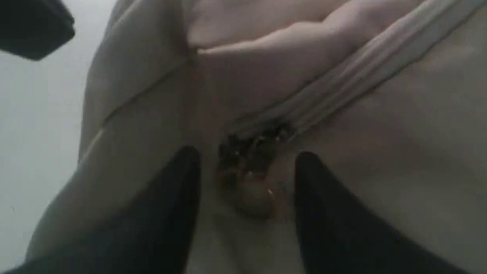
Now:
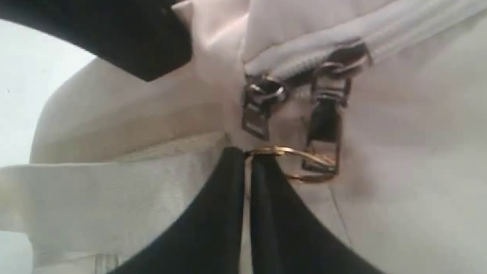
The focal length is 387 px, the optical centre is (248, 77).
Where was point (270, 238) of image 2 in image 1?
on the gripper
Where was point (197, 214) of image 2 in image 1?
on the gripper
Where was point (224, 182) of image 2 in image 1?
on the gripper
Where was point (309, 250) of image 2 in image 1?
on the gripper
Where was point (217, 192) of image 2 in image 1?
on the gripper
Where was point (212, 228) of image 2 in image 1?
on the gripper
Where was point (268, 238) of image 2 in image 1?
on the gripper
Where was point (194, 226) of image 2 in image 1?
on the gripper
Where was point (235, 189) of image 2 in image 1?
on the gripper
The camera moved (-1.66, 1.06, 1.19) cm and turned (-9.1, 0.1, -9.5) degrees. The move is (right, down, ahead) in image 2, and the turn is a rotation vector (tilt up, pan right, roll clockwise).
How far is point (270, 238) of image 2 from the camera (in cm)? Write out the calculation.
In image 1: it moves with the camera, so can't triangulate
Depth ≈ 7.2 cm
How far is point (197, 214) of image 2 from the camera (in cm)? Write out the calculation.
In image 1: it moves with the camera, so can't triangulate
Depth ≈ 8.0 cm
